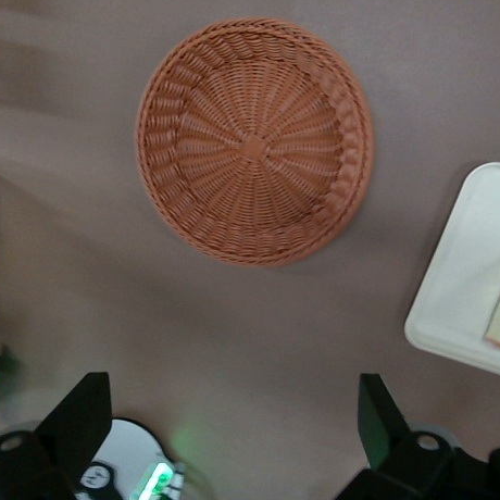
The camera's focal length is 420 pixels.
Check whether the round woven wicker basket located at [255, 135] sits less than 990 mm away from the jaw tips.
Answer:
yes
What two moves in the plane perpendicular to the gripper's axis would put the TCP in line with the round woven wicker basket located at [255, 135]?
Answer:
3 mm to the left, 128 mm up
